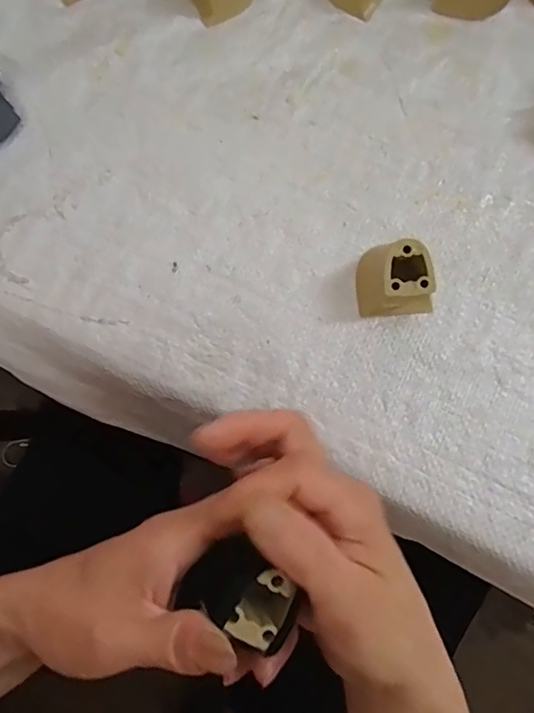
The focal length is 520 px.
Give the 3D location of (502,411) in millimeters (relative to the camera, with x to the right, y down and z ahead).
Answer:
(137, 32, 307)

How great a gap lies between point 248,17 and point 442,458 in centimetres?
31.9

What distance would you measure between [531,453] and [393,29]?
0.290m

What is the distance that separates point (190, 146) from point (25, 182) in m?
0.107

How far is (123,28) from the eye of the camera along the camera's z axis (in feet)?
1.162

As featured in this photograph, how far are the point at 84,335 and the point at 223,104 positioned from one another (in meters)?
0.177

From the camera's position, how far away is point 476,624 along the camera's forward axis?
0.936m

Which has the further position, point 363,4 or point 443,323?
point 363,4

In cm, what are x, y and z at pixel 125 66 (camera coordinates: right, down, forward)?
(-9.5, -19.3, 34.6)

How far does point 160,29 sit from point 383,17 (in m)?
0.153

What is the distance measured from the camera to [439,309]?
1.048 feet

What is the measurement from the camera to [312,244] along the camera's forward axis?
32.7cm

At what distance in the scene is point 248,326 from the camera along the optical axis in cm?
31.5

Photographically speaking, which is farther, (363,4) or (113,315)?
(363,4)

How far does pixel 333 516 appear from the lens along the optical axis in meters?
0.206

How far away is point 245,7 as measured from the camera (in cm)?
36.5

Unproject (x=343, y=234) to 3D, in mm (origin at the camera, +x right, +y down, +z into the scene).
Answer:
(48, -77, 329)

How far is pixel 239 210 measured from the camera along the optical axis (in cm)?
33.2

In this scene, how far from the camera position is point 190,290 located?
1.048 feet

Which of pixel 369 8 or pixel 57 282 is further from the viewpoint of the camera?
pixel 369 8

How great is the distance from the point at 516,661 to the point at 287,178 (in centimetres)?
98.4
